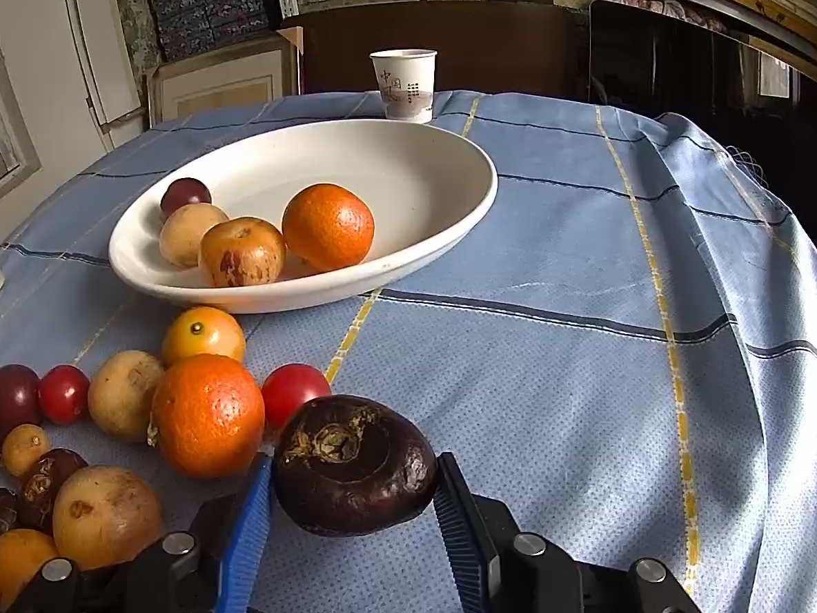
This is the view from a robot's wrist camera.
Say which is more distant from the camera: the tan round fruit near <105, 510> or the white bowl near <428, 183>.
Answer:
The white bowl
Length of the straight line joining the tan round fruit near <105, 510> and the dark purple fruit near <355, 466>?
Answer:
Around 84 mm
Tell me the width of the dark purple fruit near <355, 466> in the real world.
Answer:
Around 45 mm
